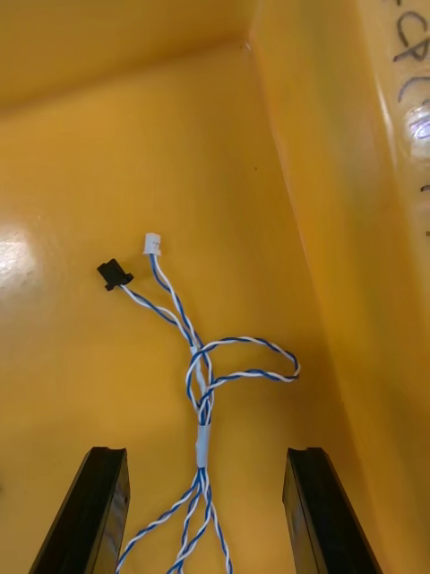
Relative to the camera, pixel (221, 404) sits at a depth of 15 centimetres.
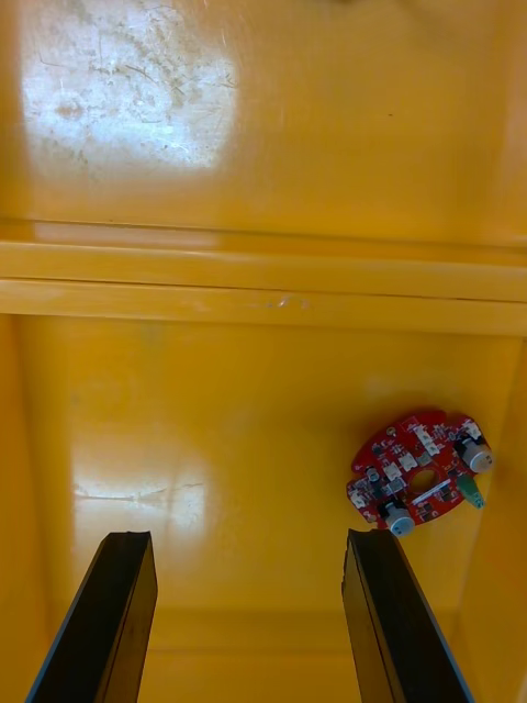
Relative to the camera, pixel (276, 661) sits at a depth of 33 centimetres.
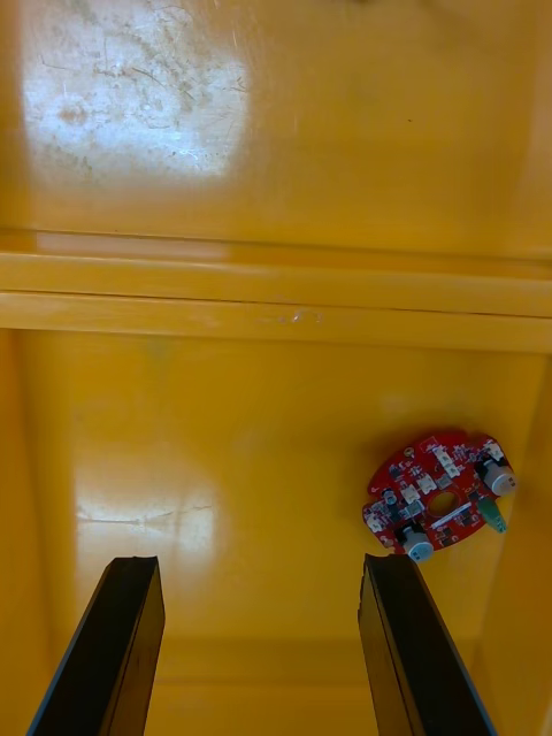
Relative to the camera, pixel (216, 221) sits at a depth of 23 centimetres.
